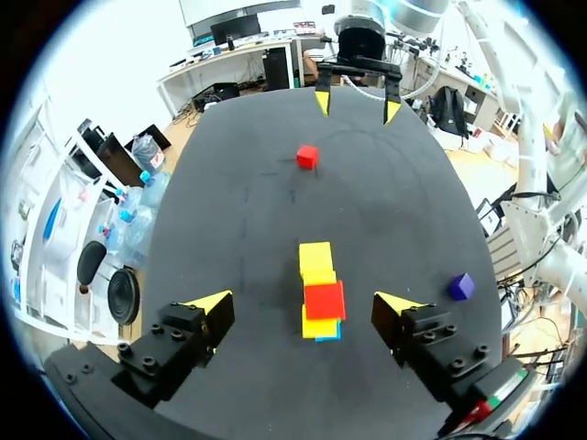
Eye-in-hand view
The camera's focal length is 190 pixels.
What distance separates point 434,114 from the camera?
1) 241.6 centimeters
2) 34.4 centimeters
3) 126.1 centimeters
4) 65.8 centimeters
3) 126.1 centimeters
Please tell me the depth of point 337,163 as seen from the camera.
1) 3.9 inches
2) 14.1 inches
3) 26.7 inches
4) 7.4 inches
2) 14.1 inches
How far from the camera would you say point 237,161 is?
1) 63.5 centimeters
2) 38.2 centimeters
2) 38.2 centimeters
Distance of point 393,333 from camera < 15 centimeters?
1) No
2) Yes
2) Yes
